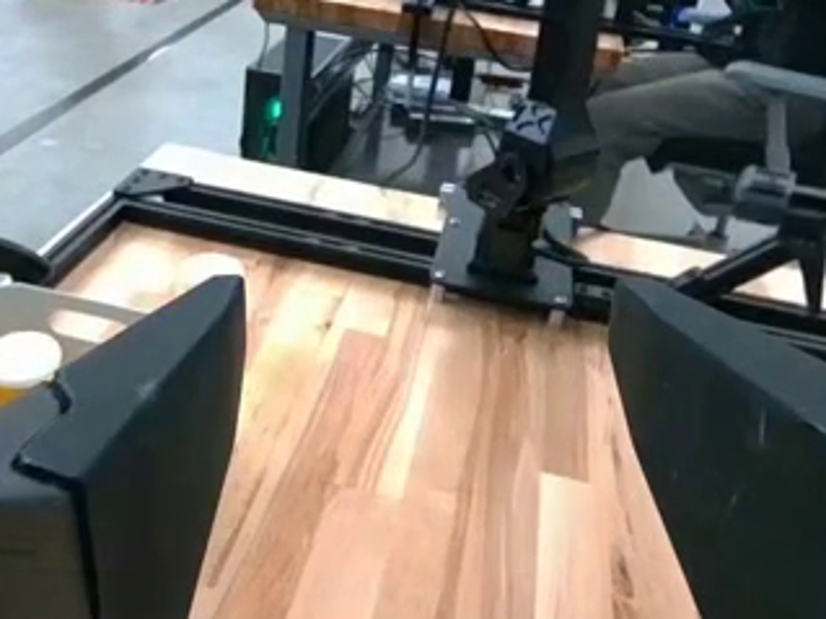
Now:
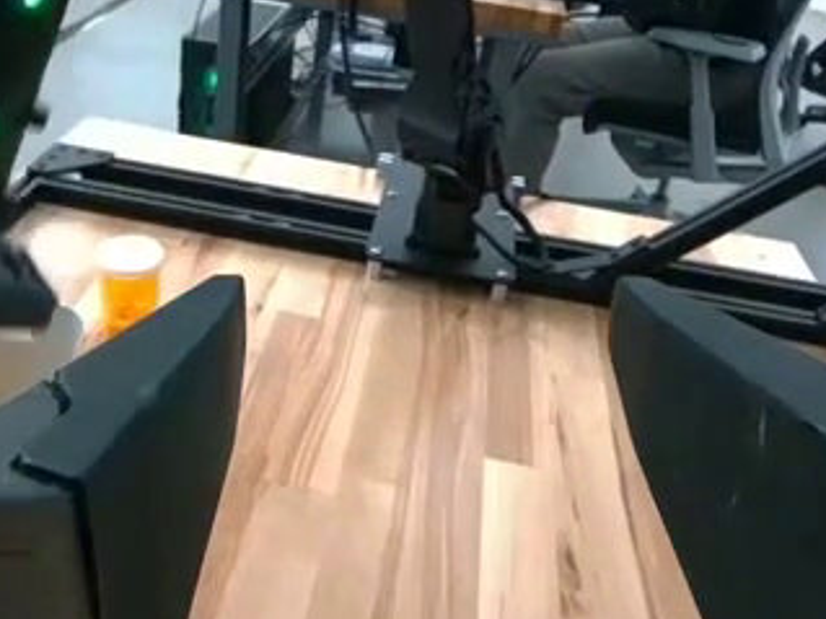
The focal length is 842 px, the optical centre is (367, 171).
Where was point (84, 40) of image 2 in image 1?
[150, 69]
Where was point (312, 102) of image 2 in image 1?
[369, 133]
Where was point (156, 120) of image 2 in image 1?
[221, 147]
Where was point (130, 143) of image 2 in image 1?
[207, 169]
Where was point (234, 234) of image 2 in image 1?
[305, 256]
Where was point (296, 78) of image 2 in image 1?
[354, 109]
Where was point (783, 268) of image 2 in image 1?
out of view
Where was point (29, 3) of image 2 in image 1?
moved
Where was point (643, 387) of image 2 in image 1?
on the gripper
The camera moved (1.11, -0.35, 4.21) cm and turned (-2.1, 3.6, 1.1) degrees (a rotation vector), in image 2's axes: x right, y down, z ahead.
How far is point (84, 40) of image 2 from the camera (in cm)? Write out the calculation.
Same point in image 1: (150, 69)
Lens distortion: small
With the camera's turn undone = (150, 69) rotated by (2.1, -3.6, -1.1) degrees = (89, 40)
Parallax in x = 89 − 84 = 5 px, too small to triangulate
Depth by eye ≈ 348.7 cm
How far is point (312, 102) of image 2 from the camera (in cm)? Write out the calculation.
Same point in image 1: (369, 133)
Lens distortion: small
With the camera's turn undone = (369, 133) rotated by (2.1, -3.6, -1.1) degrees = (315, 102)
Parallax in x = 315 − 312 = 3 px, too small to triangulate
Depth by eye ≈ 263.8 cm
